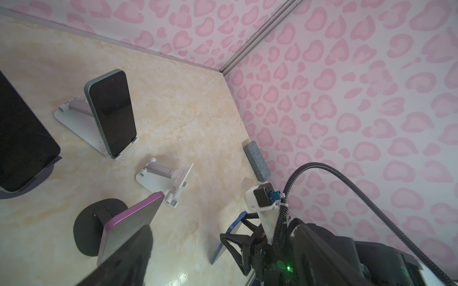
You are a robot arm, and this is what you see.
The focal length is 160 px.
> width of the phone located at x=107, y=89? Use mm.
Close to 68 millimeters.
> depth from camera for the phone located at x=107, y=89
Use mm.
Somewhere near 245 millimeters.
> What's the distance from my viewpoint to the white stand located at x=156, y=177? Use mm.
371 millimeters or so.
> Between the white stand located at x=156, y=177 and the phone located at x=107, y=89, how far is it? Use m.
About 0.197 meters, straight-line.
